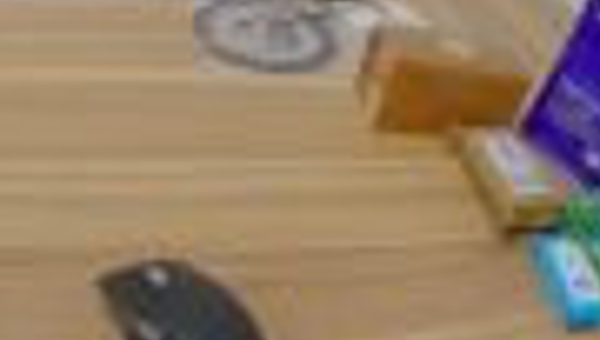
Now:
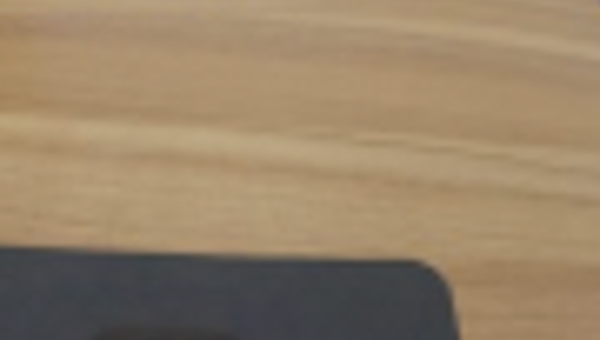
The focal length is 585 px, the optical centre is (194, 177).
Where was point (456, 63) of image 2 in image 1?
out of view
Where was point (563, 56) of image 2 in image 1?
[90, 82]
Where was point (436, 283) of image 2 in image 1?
out of view
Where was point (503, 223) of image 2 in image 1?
out of view
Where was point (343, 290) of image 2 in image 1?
out of view
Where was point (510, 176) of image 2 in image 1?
out of view
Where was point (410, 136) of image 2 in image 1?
out of view
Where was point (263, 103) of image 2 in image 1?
out of view
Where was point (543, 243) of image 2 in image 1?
out of view
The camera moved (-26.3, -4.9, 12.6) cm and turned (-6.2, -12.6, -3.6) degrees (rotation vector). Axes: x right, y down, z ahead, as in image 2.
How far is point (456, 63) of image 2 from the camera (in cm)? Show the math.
Same point in image 1: out of view, so can't triangulate
Depth by eye ~ 37.3 cm
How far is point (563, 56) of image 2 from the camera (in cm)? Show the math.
Same point in image 1: (90, 82)
Lens distortion: too large to triangulate
Depth by eye ~ 38.6 cm
